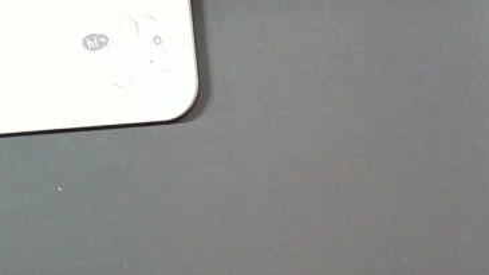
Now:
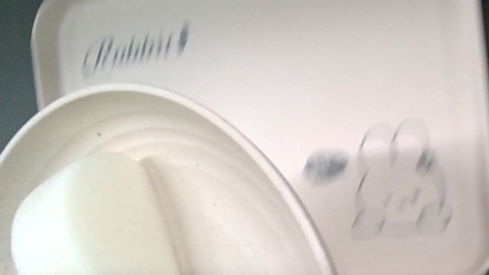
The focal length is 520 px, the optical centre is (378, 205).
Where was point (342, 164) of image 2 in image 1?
[104, 43]
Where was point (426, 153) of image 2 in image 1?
[156, 37]
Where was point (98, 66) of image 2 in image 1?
out of view
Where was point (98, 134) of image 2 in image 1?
out of view
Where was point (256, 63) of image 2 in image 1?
out of view
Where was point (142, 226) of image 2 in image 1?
out of view
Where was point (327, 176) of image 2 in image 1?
[95, 50]
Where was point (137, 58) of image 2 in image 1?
out of view
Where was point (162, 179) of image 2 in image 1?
out of view
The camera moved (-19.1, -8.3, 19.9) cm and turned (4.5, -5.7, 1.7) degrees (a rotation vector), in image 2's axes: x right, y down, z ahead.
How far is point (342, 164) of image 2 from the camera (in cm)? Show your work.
Match in image 1: (104, 43)
Lens distortion: small
With the camera's turn undone = (104, 43) rotated by (-4.5, 5.7, -1.7) degrees = (168, 100)
Parallax in x = 168 − 342 = -174 px
Pixels from centre = 168 − 378 = -210 px
Depth = (focal length × move right − pixels from centre × move ahead) / parallax = (520 × (-19.1) − (-210) × 19.9) / (-174) = (-9932 − (-4179)) / (-174) = -5753 / (-174) = 33.1 cm
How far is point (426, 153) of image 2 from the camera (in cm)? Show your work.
Match in image 1: (156, 37)
Lens distortion: small
With the camera's turn undone = (156, 37) rotated by (-4.5, 5.7, -1.7) degrees = (215, 92)
Parallax in x = 215 − 426 = -211 px
Pixels from centre = 215 − 378 = -163 px
Depth = (focal length × move right − pixels from centre × move ahead) / parallax = (520 × (-19.1) − (-163) × 19.9) / (-211) = (-9932 − (-3243.7)) / (-211) = -6688.3 / (-211) = 31.7 cm
